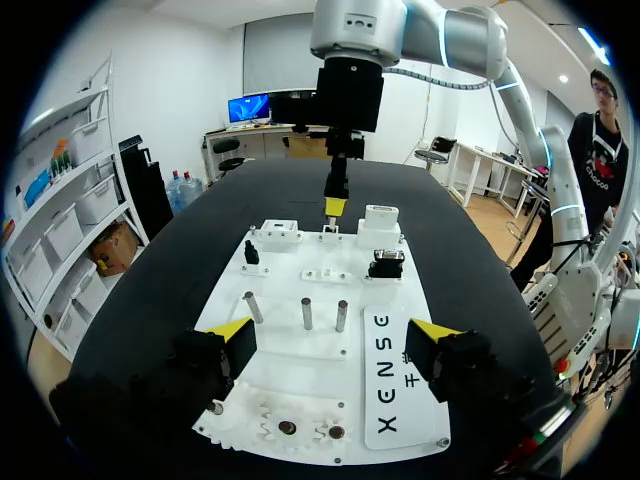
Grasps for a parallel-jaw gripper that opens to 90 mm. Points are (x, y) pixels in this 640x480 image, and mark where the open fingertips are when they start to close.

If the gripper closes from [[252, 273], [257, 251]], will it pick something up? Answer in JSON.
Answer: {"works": true}

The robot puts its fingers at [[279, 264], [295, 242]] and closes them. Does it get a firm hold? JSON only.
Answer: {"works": false, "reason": "misses"}

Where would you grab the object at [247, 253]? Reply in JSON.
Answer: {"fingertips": [[249, 275], [258, 250]]}

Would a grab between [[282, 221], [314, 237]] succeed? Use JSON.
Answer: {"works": false, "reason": "slips"}

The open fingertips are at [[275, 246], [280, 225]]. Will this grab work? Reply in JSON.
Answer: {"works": true}

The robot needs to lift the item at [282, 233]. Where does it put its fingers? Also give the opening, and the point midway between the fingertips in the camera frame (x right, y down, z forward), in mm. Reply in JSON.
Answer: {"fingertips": [[257, 235], [302, 238]], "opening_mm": 72, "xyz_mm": [-76, -12, 310]}

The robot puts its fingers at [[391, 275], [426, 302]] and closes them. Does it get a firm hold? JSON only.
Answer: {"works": false, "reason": "finger_hits_object"}

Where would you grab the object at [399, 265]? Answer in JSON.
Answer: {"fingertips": [[371, 259], [401, 285]]}

